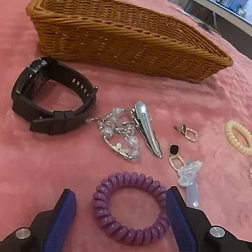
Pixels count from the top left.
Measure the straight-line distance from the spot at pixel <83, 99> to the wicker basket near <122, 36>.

Around 7.8 centimeters, point to point.

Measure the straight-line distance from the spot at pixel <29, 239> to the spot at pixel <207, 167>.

Around 16.1 centimeters, point to point.

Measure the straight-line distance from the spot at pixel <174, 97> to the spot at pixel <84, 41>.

Around 12.6 centimeters, point to point.

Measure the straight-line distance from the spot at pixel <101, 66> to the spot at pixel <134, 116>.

Around 9.5 centimeters, point to point.

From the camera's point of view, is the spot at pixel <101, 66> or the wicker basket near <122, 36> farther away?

The more distant is the spot at pixel <101, 66>.

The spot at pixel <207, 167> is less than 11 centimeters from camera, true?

No.

